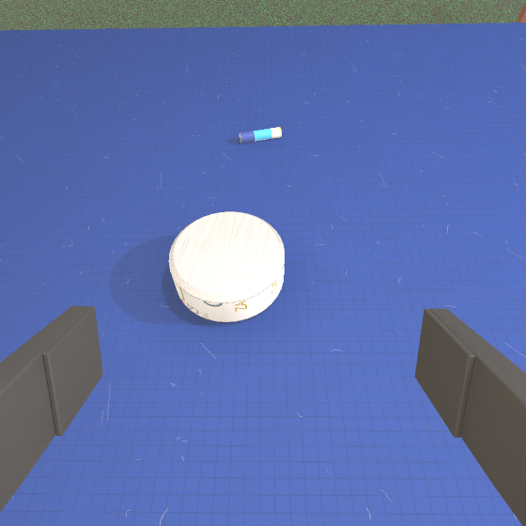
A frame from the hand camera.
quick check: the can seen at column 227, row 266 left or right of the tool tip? left
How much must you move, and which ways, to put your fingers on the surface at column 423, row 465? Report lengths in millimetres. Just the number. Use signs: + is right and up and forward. 96, -128, 89
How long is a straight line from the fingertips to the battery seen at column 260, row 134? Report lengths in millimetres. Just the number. 344
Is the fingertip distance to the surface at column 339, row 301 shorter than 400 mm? Yes.
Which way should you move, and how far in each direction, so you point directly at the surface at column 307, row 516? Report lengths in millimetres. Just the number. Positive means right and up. 26, -144
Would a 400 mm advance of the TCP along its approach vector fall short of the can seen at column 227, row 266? No.
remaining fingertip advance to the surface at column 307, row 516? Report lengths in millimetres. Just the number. 70
